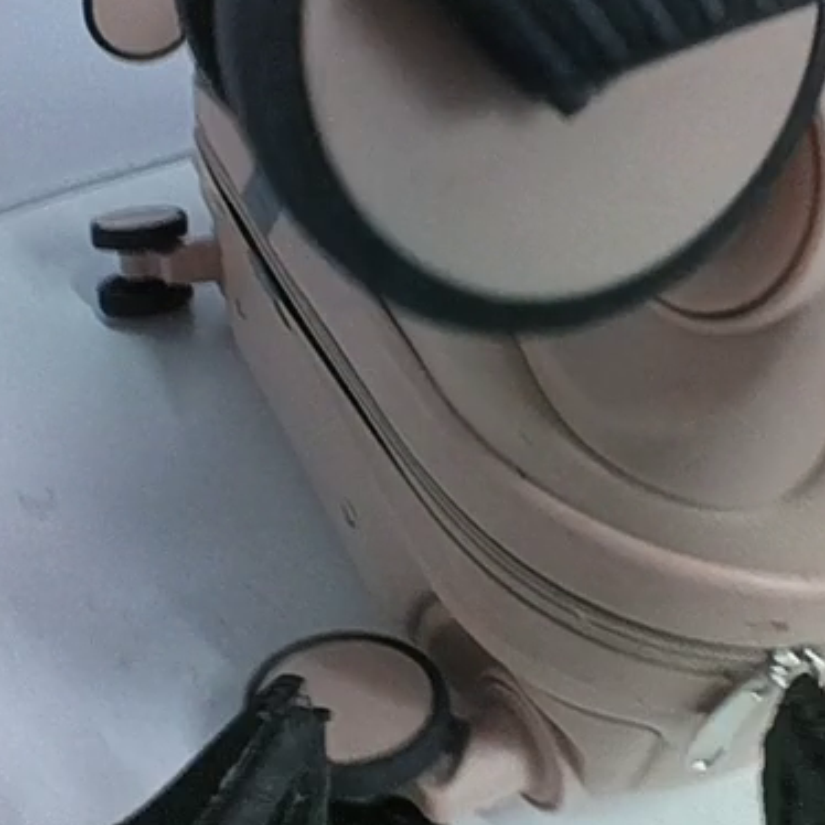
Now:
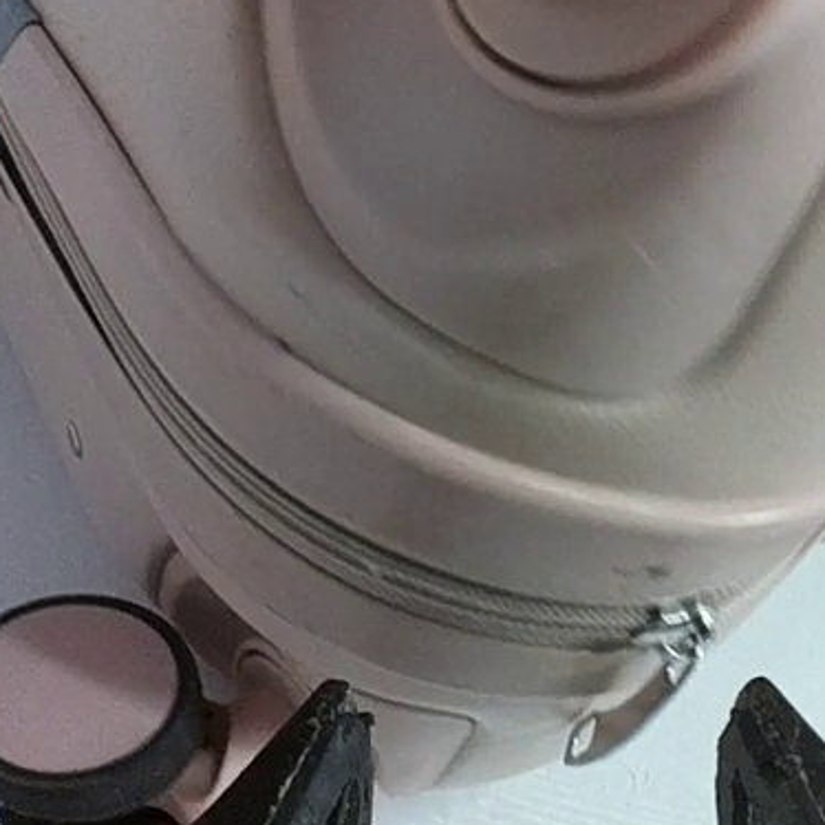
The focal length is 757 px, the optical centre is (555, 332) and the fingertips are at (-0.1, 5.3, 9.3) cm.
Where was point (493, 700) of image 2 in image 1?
[667, 714]
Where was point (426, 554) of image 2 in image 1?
[618, 608]
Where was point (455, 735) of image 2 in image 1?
[644, 743]
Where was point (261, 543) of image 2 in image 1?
[504, 597]
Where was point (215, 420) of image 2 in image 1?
[475, 516]
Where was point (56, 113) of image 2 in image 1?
[329, 280]
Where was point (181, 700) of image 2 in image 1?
[435, 715]
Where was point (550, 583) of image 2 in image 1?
[703, 630]
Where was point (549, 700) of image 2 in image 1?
[705, 715]
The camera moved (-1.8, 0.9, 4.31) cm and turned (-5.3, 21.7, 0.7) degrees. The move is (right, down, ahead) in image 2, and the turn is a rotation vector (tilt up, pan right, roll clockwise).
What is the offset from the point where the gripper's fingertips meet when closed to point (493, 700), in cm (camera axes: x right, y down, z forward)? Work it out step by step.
Same point in image 1: (667, 714)
Lens distortion: too large to triangulate
Estimated depth ~ 10.8 cm
Right of the camera ~ -1.0 cm
Down from the camera ~ 5.7 cm
Offset = (right, down, depth) - fingertips = (-1.0, 5.7, 10.8) - (-0.1, 5.3, 9.3) = (-0.9, 0.4, 1.5) cm
Between the fingers? maybe
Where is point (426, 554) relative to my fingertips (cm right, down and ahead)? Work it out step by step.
Same point in image 1: (618, 608)
Lens distortion: too large to triangulate
Estimated depth ~ 9.2 cm
Right of the camera = (x - centre x) * depth / focal length = (426 - 555) * 9.2 / 757 = -1.6 cm
Down from the camera = (y - centre y) * depth / focal length = (554 - 332) * 9.2 / 757 = 2.7 cm
Offset = (right, down, depth) - fingertips = (-1.6, 2.7, 9.2) - (-0.1, 5.3, 9.3) = (-1.5, -2.6, -0.1) cm
Between the fingers? no
